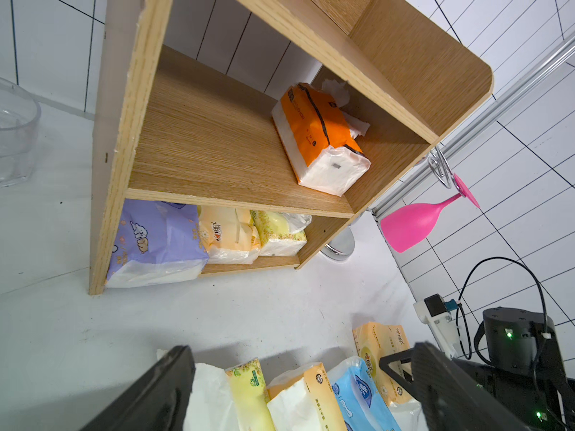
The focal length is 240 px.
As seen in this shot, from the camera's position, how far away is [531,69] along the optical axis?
614 mm

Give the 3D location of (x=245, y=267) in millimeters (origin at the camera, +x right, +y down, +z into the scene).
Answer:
(-67, 80, 393)

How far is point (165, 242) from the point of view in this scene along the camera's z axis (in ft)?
0.903

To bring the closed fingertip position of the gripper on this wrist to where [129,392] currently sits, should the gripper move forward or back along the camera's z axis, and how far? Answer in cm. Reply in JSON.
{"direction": "back", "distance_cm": 2.5}

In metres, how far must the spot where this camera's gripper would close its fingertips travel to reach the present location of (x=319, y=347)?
0.358

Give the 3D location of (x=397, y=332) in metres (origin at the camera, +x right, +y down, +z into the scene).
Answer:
(0.203, 0.201, 0.440)

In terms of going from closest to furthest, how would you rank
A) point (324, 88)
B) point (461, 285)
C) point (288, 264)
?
1. point (324, 88)
2. point (288, 264)
3. point (461, 285)

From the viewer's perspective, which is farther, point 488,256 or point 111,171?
point 488,256

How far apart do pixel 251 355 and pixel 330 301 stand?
0.207 metres

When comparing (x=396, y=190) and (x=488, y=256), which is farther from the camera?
(x=396, y=190)

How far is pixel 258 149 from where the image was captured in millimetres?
330

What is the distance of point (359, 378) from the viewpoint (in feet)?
1.208

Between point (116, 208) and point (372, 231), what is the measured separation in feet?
2.424

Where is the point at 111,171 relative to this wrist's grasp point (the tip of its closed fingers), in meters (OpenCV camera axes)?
(-0.124, -0.079, 0.075)

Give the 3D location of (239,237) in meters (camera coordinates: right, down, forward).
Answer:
(-0.068, 0.031, 0.351)

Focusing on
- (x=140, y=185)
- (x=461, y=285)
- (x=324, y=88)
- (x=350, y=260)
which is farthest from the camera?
(x=461, y=285)

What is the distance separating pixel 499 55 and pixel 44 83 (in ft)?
3.022

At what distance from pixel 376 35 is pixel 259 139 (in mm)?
244

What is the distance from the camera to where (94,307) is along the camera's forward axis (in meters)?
0.272

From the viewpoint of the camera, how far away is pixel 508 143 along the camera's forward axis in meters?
0.652

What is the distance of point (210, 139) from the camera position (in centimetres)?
28.2

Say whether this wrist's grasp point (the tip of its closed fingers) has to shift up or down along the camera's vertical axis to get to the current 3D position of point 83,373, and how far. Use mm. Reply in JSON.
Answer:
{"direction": "down", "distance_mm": 92}

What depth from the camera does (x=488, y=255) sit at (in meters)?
0.653

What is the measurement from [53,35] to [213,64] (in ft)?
0.712

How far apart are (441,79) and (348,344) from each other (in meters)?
0.425

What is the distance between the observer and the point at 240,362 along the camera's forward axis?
1.065 ft

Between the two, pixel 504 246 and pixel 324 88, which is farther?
pixel 504 246
